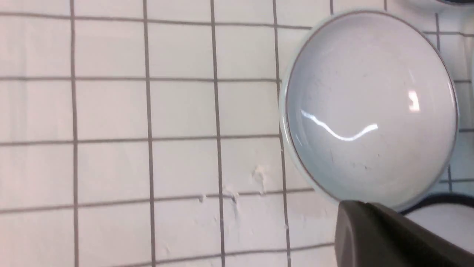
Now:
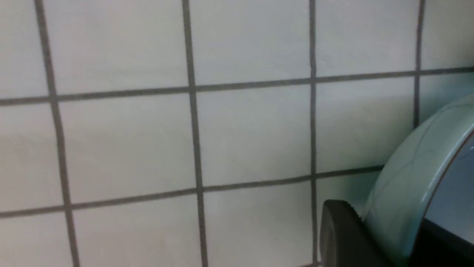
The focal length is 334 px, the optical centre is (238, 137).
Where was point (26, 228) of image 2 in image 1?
[121, 87]
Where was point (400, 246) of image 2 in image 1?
on the gripper
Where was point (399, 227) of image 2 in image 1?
on the gripper
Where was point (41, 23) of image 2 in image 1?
out of view
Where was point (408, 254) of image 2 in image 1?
on the gripper
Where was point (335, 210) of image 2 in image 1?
on the gripper
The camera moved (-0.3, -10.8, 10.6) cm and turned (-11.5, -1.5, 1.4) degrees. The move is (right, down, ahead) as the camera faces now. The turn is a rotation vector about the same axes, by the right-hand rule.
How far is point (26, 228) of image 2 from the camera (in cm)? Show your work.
In image 1: (121, 87)
Lens distortion: small
With the camera's turn undone = (121, 87) rotated by (11.5, 1.5, -1.4) degrees = (123, 19)
Shift in y = 19 - 228 = -209 px
Pixels from centre = 19 - 137 = -118 px
Depth = (focal length * move down - pixels from centre * move ahead) / shift = (334 * (-10.8) - (-118) * 10.6) / (-209) = (-3607.2 - (-1250.8)) / (-209) = -2356.4 / (-209) = 11.3 cm
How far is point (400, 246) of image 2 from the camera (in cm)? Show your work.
In image 1: it moves with the camera, so can't triangulate
Depth: about 8.3 cm
